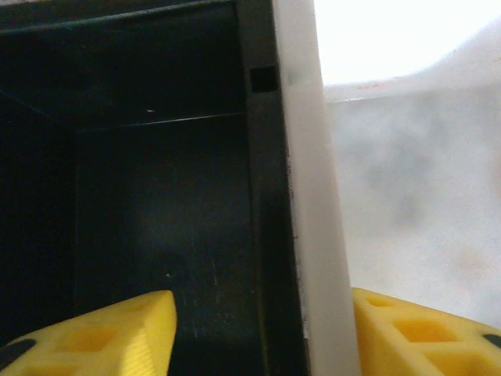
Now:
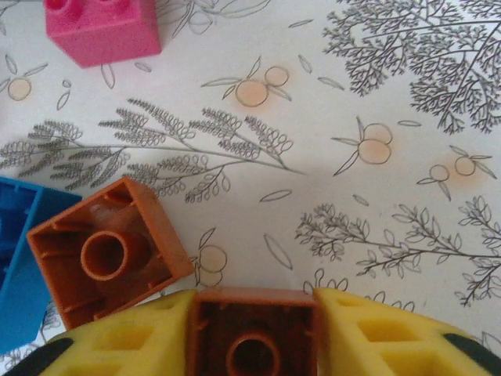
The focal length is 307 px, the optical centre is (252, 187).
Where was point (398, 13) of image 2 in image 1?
out of view
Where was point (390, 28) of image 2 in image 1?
out of view
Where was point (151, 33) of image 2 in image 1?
out of view
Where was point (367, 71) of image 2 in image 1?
out of view
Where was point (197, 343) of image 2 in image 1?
on the gripper
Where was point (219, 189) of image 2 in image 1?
out of view
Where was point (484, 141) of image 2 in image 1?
out of view
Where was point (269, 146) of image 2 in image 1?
out of view
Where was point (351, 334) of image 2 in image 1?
on the gripper
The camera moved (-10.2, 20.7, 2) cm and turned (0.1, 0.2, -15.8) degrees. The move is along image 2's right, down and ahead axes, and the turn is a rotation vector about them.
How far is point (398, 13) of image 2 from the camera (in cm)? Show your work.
Match in image 1: out of view, so can't triangulate
Estimated depth ≈ 11.3 cm
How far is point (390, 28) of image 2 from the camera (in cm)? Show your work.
Match in image 1: out of view, so can't triangulate
Estimated depth ≈ 11.3 cm
